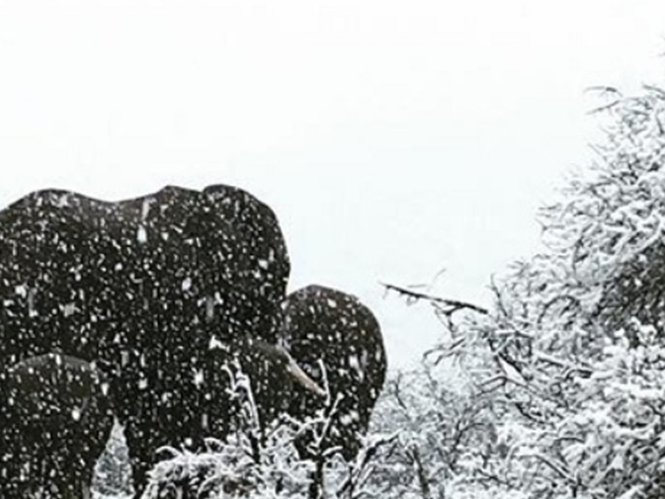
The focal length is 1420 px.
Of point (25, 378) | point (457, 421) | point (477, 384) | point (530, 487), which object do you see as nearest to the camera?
point (530, 487)

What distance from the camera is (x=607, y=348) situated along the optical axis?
9.84 meters

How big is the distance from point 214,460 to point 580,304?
36.5ft

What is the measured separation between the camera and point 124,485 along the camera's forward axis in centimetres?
5663

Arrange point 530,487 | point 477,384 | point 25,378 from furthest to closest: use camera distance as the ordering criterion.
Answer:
1. point 25,378
2. point 477,384
3. point 530,487

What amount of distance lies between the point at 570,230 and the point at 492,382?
1728 millimetres

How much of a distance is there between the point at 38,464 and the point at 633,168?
1462 centimetres

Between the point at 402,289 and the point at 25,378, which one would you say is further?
the point at 25,378

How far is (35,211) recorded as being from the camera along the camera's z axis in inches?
1037

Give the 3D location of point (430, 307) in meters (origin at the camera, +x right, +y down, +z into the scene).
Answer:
(0.94, 0.56, 13.59)

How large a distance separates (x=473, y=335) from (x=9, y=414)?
12420mm

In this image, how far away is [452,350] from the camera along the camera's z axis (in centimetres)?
1339

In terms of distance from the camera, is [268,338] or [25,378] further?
[268,338]

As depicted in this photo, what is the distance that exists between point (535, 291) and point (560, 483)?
2.49 meters

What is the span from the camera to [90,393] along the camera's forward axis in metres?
23.8

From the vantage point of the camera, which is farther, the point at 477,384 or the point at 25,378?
the point at 25,378

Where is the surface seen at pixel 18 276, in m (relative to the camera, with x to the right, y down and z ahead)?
(-5.64, 0.49, 25.76)

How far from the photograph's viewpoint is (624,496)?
9032 mm

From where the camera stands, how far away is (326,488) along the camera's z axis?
82.4 feet

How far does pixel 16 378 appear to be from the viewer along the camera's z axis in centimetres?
2333

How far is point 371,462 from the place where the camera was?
22284 millimetres

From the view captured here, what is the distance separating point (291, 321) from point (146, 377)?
13.3ft

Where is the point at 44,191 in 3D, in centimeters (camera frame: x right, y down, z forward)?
(-530, -106, 2655)
